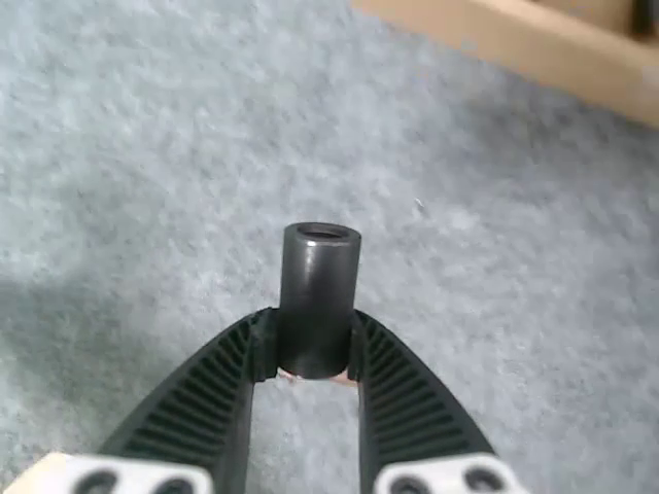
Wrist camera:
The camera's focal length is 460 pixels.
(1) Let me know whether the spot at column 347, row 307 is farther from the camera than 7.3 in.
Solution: No.
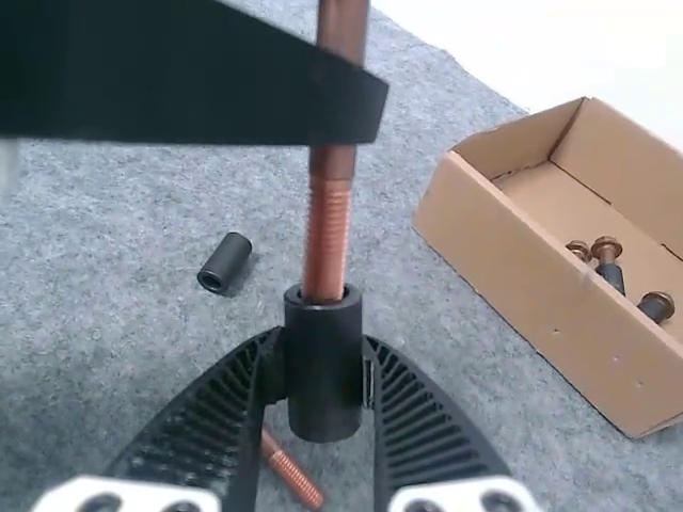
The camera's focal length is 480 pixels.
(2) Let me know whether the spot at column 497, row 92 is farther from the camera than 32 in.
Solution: No.
